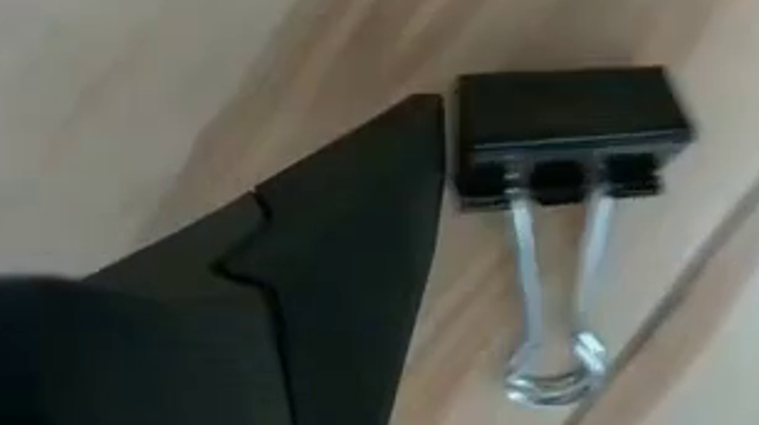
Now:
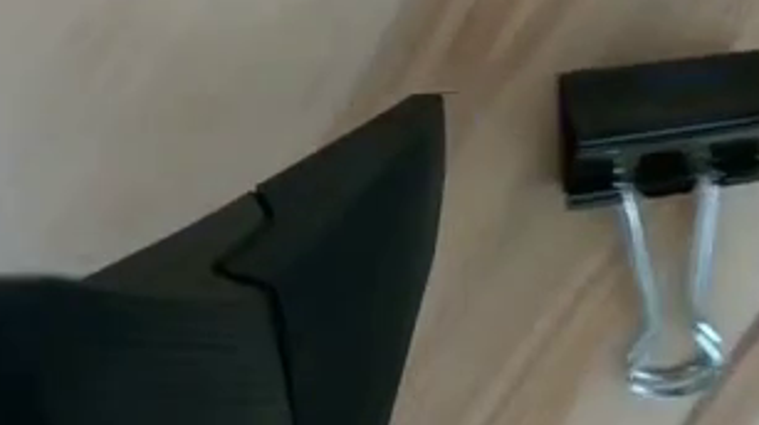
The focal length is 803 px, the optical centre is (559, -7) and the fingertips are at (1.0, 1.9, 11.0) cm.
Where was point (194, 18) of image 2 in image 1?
out of view
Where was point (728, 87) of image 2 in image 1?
[628, 100]
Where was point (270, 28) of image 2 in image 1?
[163, 12]
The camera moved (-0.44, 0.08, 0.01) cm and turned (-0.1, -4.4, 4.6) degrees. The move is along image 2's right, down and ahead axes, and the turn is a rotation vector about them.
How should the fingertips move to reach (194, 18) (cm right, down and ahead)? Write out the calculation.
In image 1: out of view, so can't triangulate
Depth by eye ≈ 11.0 cm
Right of the camera = (x - centre x) · depth / focal length = (194 - 559) · 11.0 / 803 = -5.0 cm
Down from the camera = (y - centre y) · depth / focal length = (18 - (-7)) · 11.0 / 803 = 0.3 cm
From the fingertips = (right, down, depth) - fingertips = (-5.0, 0.3, 11.0) - (1.0, 1.9, 11.0) = (-6.0, -1.6, 0.0) cm
Between the fingers? no
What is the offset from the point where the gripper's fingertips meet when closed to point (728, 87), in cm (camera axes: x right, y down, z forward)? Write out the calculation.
In image 1: (628, 100)
Lens distortion: small
Without the rotation = (628, 100) rotated by (0.1, 4.4, -4.6) degrees = (699, 91)
Parallax in x = 699 - 728 = -29 px
Pixels from centre = 699 - 559 = 140 px
Depth = (focal length · move right - pixels from centre · move ahead) / parallax = (803 · (-0.44) - 140 · 0.01) / (-29) = (-353.32 - 1.4) / (-29) = -354.72 / (-29) = 12.2 cm
Right of the camera = (x - centre x) · depth / focal length = (728 - 559) · 12.2 / 803 = 2.6 cm
Down from the camera = (y - centre y) · depth / focal length = (87 - (-7)) · 12.2 / 803 = 1.4 cm
From the fingertips = (right, down, depth) - fingertips = (2.6, 1.4, 12.2) - (1.0, 1.9, 11.0) = (1.6, -0.5, 1.2) cm
Between the fingers? maybe
